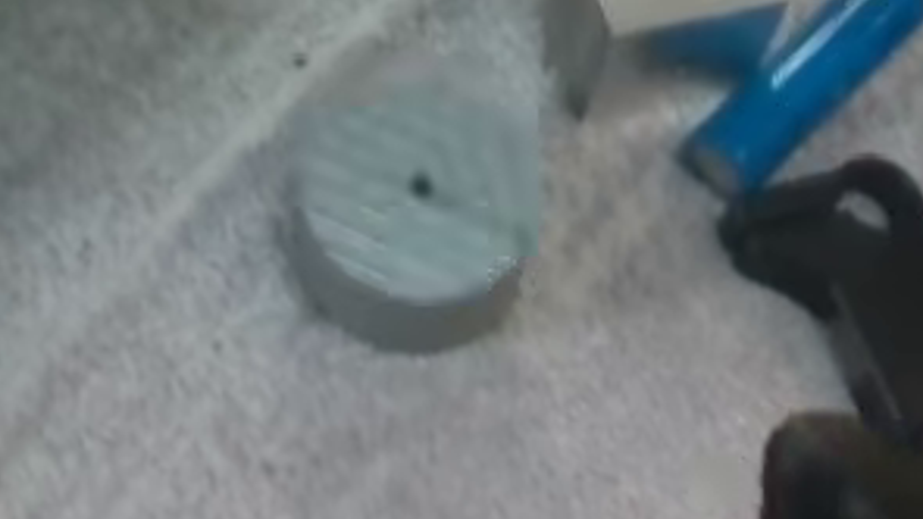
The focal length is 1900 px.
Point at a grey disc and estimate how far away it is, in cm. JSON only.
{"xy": [414, 229], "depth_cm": 38.1}
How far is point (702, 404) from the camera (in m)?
0.392
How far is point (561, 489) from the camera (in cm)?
38.3
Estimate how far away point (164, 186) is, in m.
0.415
